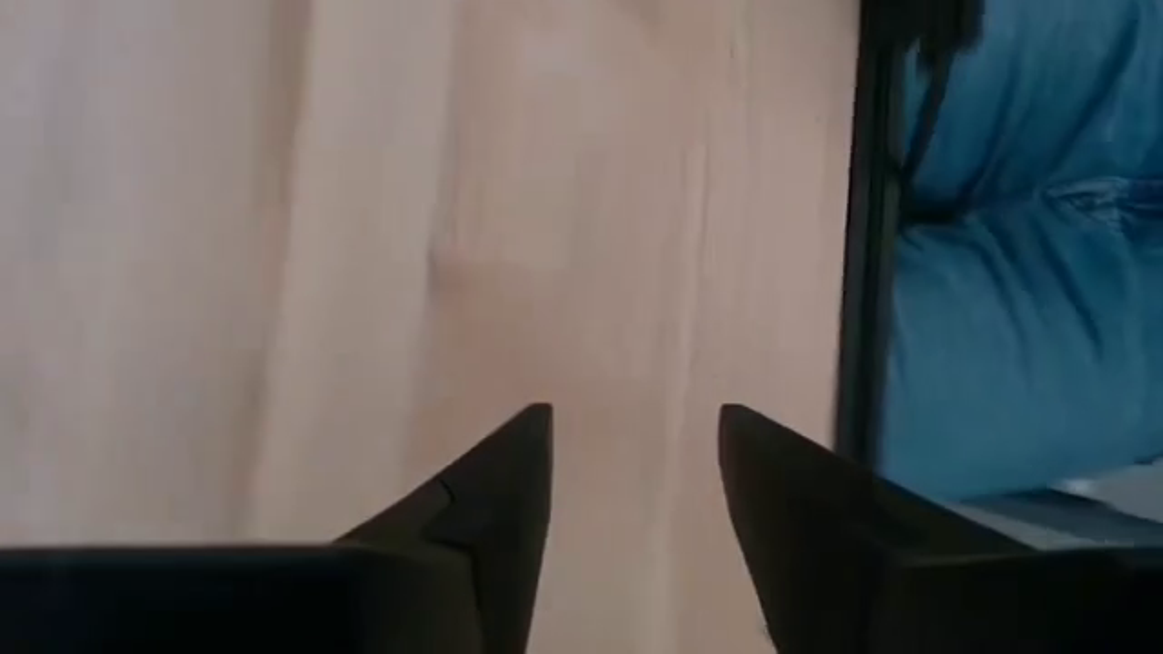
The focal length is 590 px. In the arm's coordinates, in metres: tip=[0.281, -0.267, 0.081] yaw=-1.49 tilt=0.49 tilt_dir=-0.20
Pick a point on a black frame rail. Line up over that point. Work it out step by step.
Black frame rail: at (869, 237)
Going straight down, the gripper lands at: (577, 420)
Offset right in the picture ≈ 0.110 m
Offset up in the picture ≈ 0.067 m
Picture right, in the arm's axes = (cos(yaw), sin(yaw)) = (cos(-1.49), sin(-1.49)) = (0.081, -0.997)
Picture up, in the arm's axes = (-sin(yaw), cos(yaw)) = (0.997, 0.081)
Move = offset right * picture right + offset up * picture up = 0.110 * (0.081, -0.997) + 0.067 * (0.997, 0.081) = (0.076, -0.104) m
Target = tip + move = (0.281, -0.267) + (0.076, -0.104) = (0.357, -0.371) m
Length of the move = sqrt(0.076^2 + (-0.104)^2) = 0.129 m
Lined up to begin with (within 0.02 m)? 0.129 >= 0.02, so no
